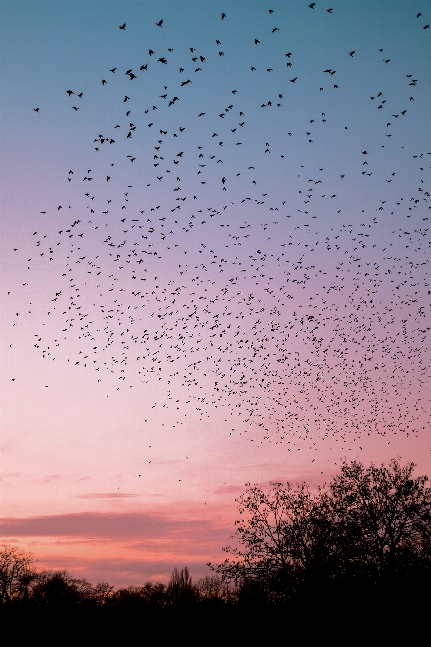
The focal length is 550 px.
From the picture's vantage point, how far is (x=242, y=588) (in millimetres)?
46906

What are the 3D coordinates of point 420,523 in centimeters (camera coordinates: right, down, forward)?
(1635, 1601, 4422)

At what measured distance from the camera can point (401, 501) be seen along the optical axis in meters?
45.2

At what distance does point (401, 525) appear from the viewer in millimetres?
44344

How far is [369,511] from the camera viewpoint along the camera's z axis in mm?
44938

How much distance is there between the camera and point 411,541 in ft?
145

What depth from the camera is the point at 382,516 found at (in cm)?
4500

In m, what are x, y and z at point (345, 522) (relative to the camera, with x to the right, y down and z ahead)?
(10.52, 16.09, 44.66)

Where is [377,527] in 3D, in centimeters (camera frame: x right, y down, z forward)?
(1298, 1638, 4441)

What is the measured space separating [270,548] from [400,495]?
455 inches

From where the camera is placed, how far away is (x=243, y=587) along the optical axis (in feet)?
153

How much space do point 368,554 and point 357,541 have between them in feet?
4.06

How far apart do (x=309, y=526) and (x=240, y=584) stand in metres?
8.41

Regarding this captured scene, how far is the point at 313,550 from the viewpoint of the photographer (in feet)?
146

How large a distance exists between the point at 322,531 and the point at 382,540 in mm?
4767

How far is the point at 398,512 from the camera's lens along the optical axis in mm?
45094
